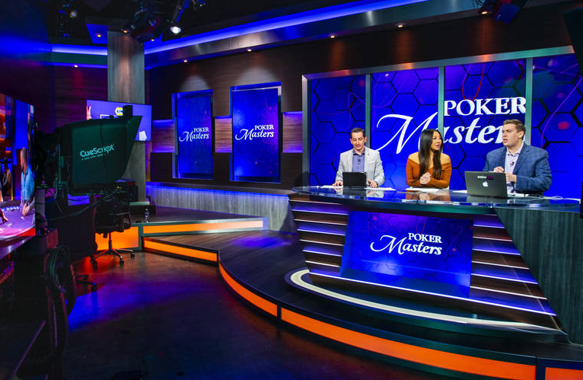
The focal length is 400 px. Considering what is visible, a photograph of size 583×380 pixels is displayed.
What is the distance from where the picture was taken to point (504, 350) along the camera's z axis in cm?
253

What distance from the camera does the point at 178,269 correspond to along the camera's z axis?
201 inches

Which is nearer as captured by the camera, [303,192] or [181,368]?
[181,368]

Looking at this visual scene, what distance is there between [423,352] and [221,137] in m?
5.24

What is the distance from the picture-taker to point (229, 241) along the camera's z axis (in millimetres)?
5746

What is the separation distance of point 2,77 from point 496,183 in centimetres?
432

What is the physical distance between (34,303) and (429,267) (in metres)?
2.60

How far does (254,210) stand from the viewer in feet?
22.3

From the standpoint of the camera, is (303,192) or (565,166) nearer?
(303,192)

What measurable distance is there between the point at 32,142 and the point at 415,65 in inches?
181

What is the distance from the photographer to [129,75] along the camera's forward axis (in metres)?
6.60

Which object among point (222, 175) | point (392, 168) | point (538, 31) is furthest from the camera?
point (222, 175)

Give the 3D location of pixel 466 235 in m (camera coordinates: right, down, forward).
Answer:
(1.24, 0.32, 2.92)

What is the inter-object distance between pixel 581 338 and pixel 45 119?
6.37m

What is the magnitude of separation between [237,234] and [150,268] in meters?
1.47

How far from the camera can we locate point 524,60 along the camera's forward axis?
4818 mm

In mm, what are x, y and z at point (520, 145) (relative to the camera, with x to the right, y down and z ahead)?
(2232, -435, 3991)

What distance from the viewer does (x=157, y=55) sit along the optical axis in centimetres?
728

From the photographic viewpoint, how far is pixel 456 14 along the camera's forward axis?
16.1 ft

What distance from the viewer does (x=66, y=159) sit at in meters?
2.00

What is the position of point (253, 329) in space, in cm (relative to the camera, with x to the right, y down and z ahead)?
(-32, 116, 337)

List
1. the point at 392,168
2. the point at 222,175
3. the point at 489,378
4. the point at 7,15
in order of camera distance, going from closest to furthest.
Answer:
the point at 489,378 < the point at 7,15 < the point at 392,168 < the point at 222,175

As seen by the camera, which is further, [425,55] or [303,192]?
[425,55]
